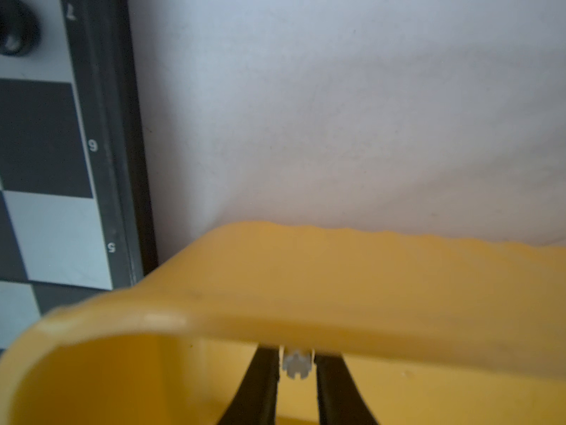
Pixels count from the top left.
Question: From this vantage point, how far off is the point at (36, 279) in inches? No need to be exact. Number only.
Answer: 4

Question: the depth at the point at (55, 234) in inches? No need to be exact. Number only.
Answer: 4

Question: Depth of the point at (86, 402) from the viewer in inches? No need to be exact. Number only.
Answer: 3

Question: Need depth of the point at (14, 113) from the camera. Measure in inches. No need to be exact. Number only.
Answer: 3

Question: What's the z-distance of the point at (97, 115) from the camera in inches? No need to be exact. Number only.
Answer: 3

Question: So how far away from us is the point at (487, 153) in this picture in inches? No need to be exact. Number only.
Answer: 3

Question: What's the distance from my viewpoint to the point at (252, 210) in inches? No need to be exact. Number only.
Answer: 4

